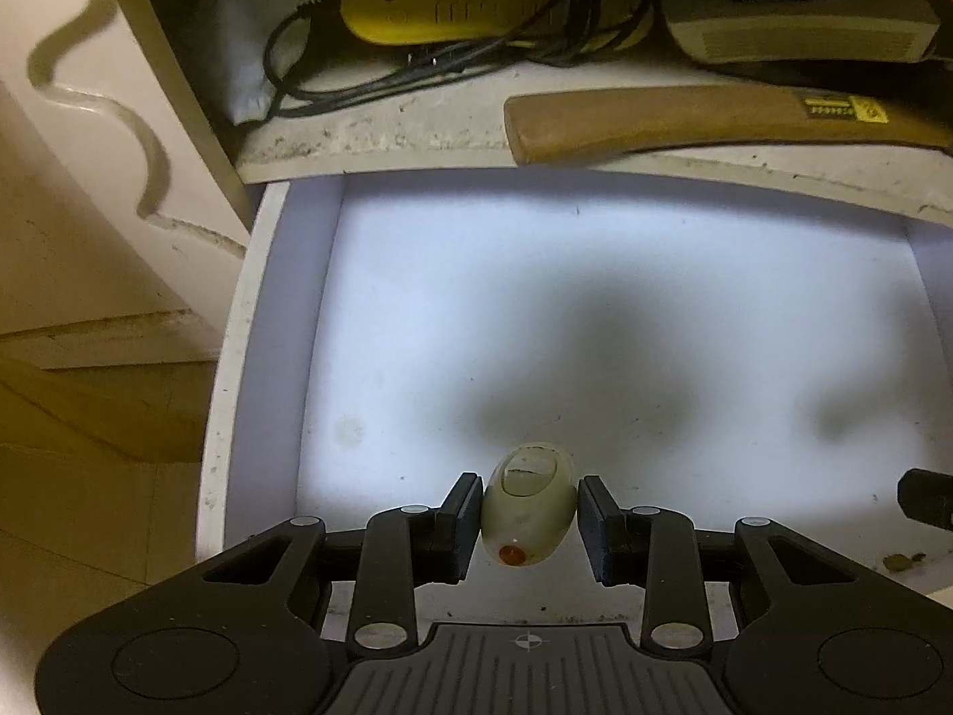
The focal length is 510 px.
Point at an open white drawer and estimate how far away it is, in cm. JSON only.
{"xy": [262, 349], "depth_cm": 18.5}
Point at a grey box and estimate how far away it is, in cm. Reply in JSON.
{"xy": [801, 25], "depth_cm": 17.1}
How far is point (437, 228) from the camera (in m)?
0.269
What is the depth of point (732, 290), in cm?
26.3
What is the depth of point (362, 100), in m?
0.193
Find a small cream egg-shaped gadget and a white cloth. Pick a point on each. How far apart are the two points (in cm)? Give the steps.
Small cream egg-shaped gadget: at (528, 511), depth: about 13.6 cm
White cloth: at (255, 46), depth: about 15.9 cm
Gap in the image plane: about 21.3 cm
Depth gap = 15.9 - 13.6 = 2.3 cm
Straight-line distance = sqrt(gap in the image plane^2 + depth gap^2) = sqrt(21.3^2 + 2.3^2) = 21.4 cm
